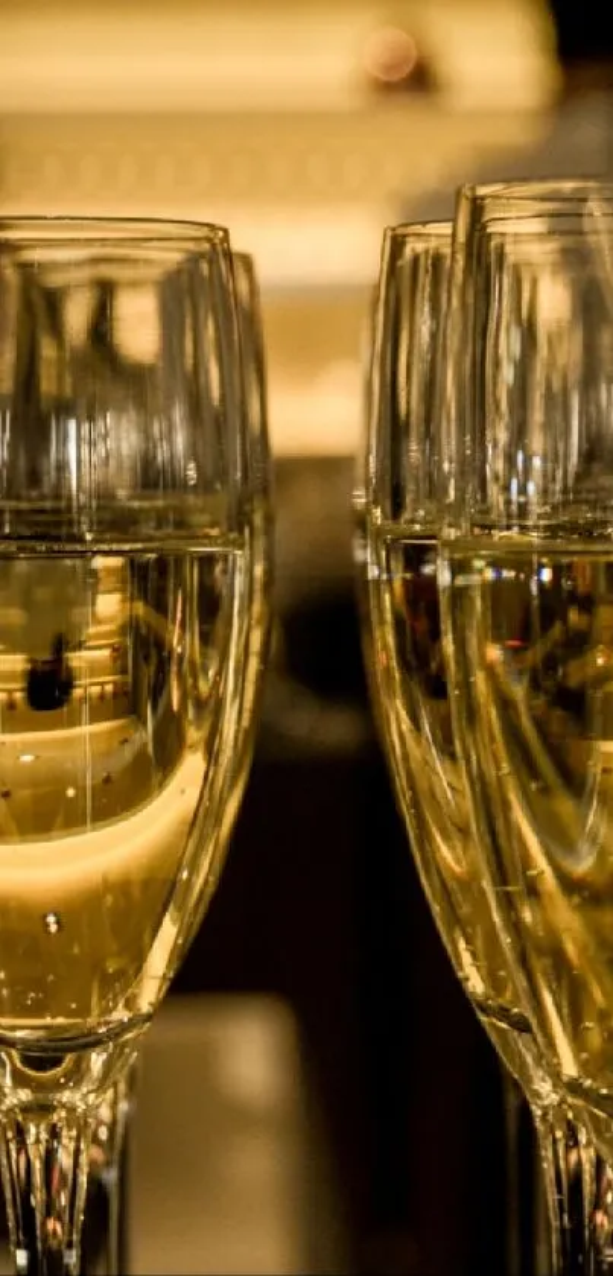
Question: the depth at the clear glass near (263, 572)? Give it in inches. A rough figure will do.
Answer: Roughly 20 in from the viewpoint.

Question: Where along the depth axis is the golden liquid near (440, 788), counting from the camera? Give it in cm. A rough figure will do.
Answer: Depth: 49 cm.

